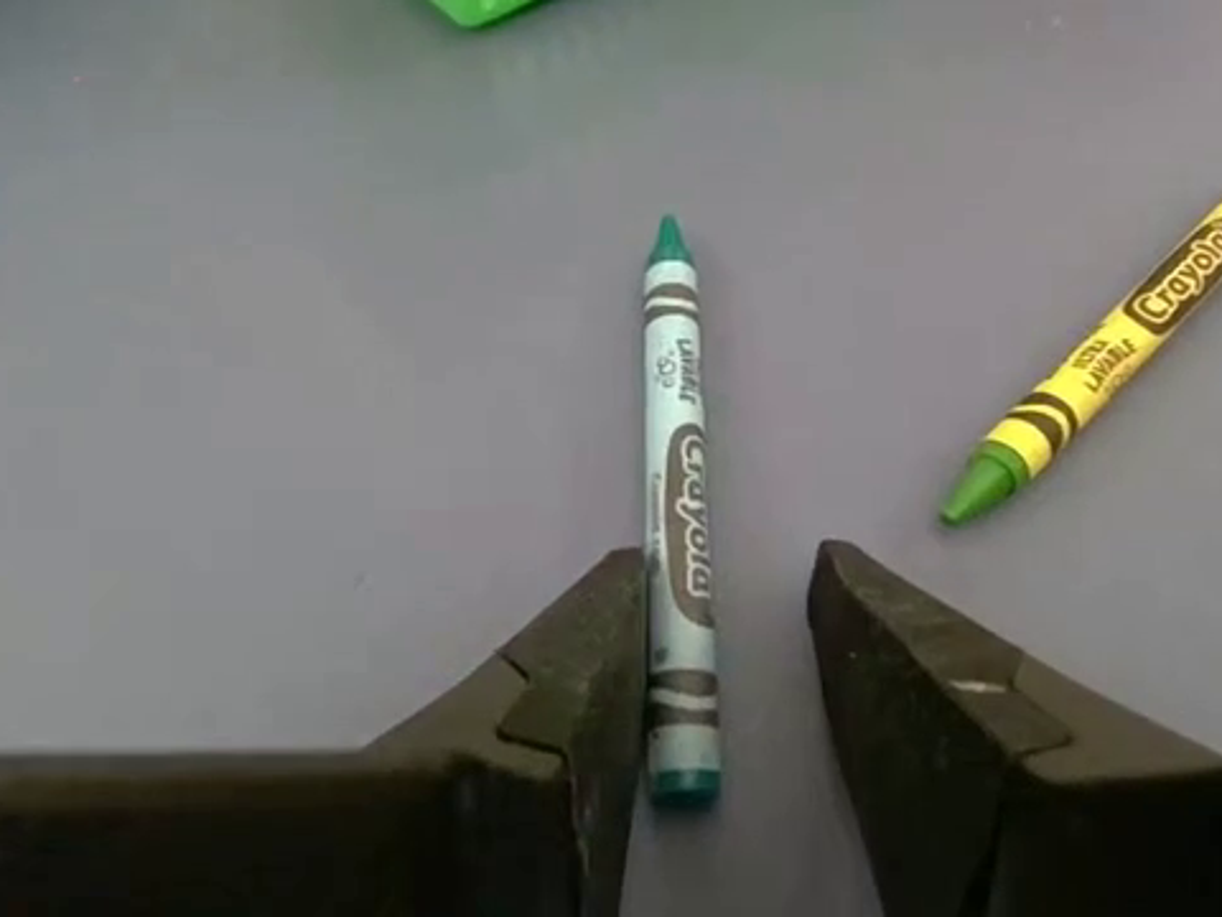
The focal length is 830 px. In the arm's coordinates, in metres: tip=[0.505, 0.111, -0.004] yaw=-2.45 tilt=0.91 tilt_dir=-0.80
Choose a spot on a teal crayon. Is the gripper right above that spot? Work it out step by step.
Teal crayon: pixel (675, 485)
Going straight down, the gripper lands at: (738, 595)
Offset right in the image ≈ -0.007 m
Offset up in the image ≈ 0.014 m
Image right, in the arm's axes = (cos(yaw), sin(yaw)) = (cos(-2.45), sin(-2.45)) = (-0.770, -0.638)
Image up, in the arm's axes = (-sin(yaw), cos(yaw)) = (0.638, -0.770)
Move = offset right * image right + offset up * image up = -0.007 * (-0.770, -0.638) + 0.014 * (0.638, -0.770) = (0.014, -0.006) m
Target = tip + move = (0.505, 0.111) + (0.014, -0.006) = (0.519, 0.105) m
Distance to move = sqrt(0.014^2 + (-0.006)^2) = 0.015 m
Lined up (within 0.02 m)? 0.015 < 0.02, so yes
